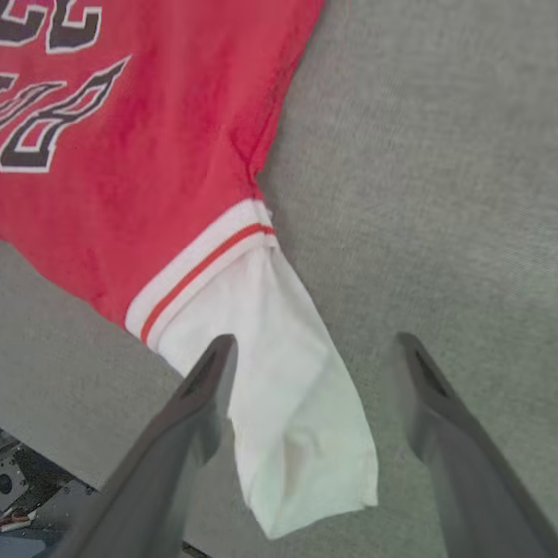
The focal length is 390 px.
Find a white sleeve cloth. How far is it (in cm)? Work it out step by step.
Location: (304, 446)
Edges: (210, 282), (342, 512)
Size in the image = sqrt((342 - 210)**2 + (512 - 282)**2) = 265 px
True size ~ 10.3 cm
Depth = focal length * true size / size in the image = 390 * 10.3 / 265 = 15.2 cm
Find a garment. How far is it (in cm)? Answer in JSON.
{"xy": [53, 125], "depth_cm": 17.5}
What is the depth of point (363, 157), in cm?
15.8
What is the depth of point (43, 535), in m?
0.394
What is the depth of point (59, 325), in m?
0.202
